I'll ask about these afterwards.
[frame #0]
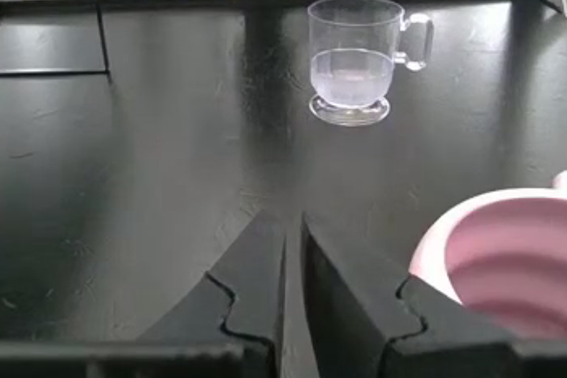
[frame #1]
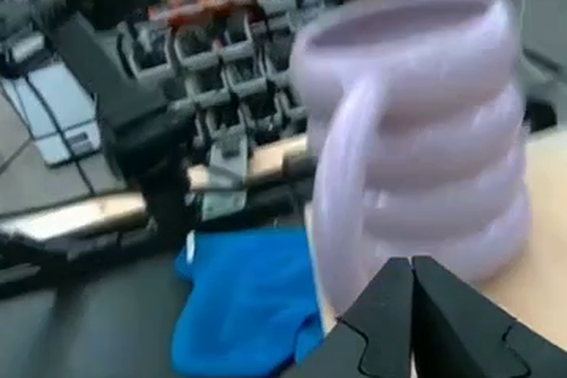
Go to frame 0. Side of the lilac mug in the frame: right.
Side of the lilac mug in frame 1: right.
